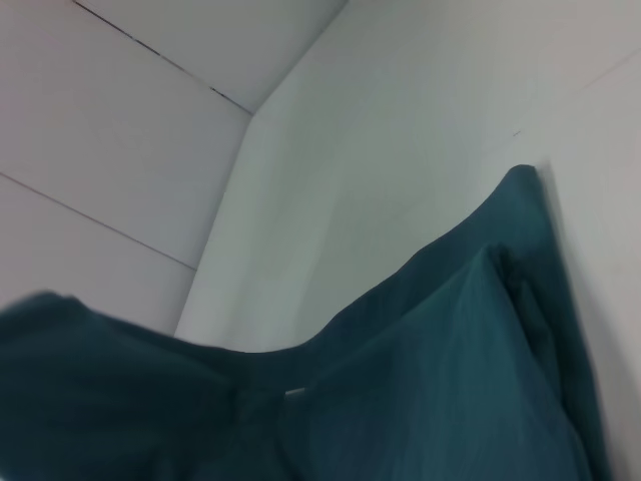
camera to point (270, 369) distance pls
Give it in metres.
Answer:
0.555 m
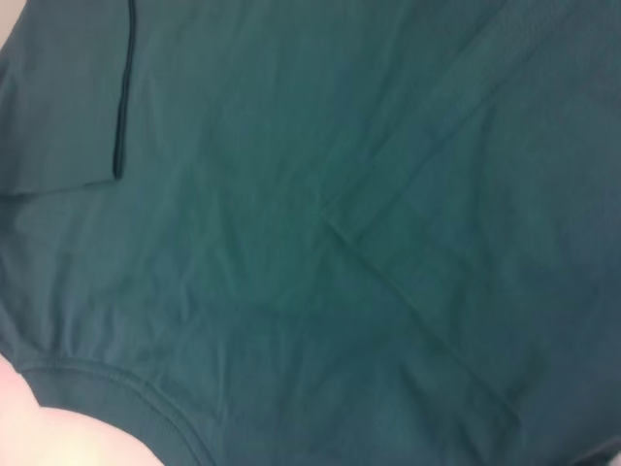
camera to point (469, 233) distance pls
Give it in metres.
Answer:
0.232 m
